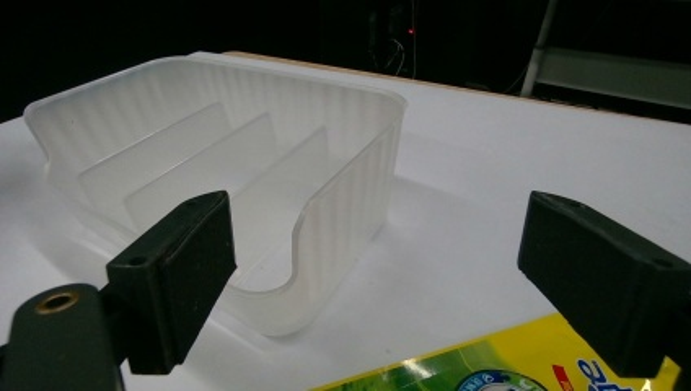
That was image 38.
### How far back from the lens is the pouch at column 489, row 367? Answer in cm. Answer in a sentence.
From the lens, the pouch at column 489, row 367 is about 15.8 centimetres away.

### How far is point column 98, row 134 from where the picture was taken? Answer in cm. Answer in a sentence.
Judging by eye, point column 98, row 134 is 27.5 centimetres from the camera.

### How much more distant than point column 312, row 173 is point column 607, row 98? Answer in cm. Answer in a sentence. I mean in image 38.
The depth offset of point column 607, row 98 relative to point column 312, row 173 is 116.9 centimetres.

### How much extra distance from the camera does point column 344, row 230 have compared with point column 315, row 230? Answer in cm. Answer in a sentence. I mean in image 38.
Taking point column 315, row 230 as the reference, point column 344, row 230 is farther away by 3.2 centimetres.

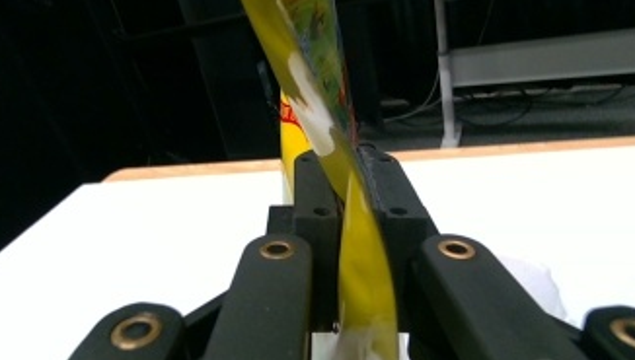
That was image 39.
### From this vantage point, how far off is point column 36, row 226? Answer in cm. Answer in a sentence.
The image puts point column 36, row 226 at a depth of 56.6 centimetres.

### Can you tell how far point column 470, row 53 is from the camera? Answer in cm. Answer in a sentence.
The distance from the camera to point column 470, row 53 is 158.7 centimetres.

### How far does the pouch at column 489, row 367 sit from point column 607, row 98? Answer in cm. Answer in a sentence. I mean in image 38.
Point column 607, row 98 and the pouch at column 489, row 367 sit about 168.3 centimetres from each other.

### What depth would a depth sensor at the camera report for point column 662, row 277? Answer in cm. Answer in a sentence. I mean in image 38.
Point column 662, row 277 is at a depth of 6.0 centimetres.

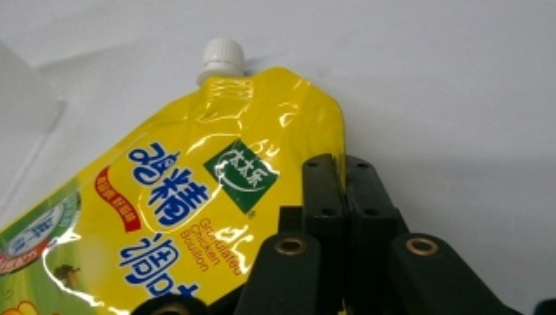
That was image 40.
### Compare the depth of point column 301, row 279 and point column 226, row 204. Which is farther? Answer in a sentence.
Comparing point column 301, row 279 with point column 226, row 204, the object at greater depth is point column 226, row 204.

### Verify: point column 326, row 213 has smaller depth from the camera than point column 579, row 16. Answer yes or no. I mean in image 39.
Yes

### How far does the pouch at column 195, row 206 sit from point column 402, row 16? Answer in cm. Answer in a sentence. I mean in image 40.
distance from point column 402, row 16 to the pouch at column 195, row 206 is roughly 12.1 centimetres

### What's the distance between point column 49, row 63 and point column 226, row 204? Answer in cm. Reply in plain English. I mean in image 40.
Straight-line distance, point column 49, row 63 to point column 226, row 204: 28.1 centimetres.

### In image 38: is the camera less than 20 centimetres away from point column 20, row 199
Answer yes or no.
No

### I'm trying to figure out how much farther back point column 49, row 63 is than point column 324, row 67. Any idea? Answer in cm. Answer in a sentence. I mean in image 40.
The extra depth of point column 49, row 63 over point column 324, row 67 is 16.3 centimetres.

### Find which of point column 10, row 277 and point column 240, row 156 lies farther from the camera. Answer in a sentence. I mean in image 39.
Checking point column 10, row 277 against point column 240, row 156, the farther from the camera turns out to be point column 240, row 156.

